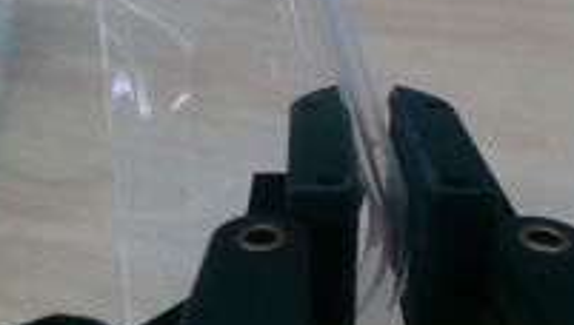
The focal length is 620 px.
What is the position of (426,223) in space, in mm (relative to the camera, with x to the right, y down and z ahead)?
(18, 8, 80)

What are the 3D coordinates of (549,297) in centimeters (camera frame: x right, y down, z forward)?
(2.7, 1.4, 6.4)

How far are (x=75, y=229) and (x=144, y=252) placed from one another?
3.8cm

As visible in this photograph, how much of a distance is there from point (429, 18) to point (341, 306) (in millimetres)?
251

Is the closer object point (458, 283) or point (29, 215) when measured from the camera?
point (458, 283)

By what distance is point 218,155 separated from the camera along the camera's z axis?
28.4cm

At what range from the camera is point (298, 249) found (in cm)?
7.2

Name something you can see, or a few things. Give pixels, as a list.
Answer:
- clear lid (58, 126)

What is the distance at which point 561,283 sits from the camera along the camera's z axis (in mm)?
66

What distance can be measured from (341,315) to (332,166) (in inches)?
0.77

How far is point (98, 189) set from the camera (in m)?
0.293

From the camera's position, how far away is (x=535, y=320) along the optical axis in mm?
63

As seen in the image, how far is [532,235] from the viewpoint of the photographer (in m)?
0.075

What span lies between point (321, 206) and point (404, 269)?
1.8cm

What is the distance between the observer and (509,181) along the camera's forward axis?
0.254 m

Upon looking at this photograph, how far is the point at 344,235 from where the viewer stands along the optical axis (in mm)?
80

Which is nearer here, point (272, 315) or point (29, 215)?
point (272, 315)
